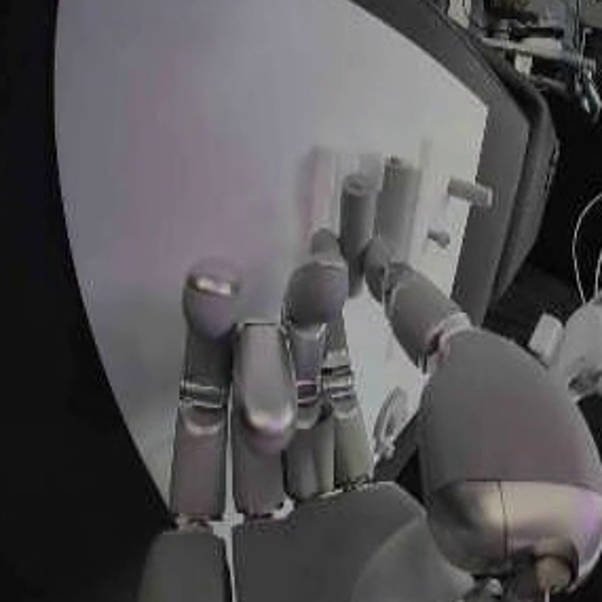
(1) Identify whichever of the board located at x=195, y=93 and the spot at pixel x=377, y=332 lies farther from the camera.
Solution: the spot at pixel x=377, y=332
(2) Identify whichever of the spot at pixel x=286, y=28 and the spot at pixel x=474, y=307 lies farther from the camera.
Solution: the spot at pixel x=474, y=307
(3) Identify whichever of the spot at pixel x=167, y=136 and the spot at pixel x=155, y=444 lies farther from the camera.
Solution: the spot at pixel x=155, y=444
(4) Identify whichever of the spot at pixel x=453, y=182 and the spot at pixel x=510, y=72 lies farther from the camera.
Solution: the spot at pixel x=510, y=72
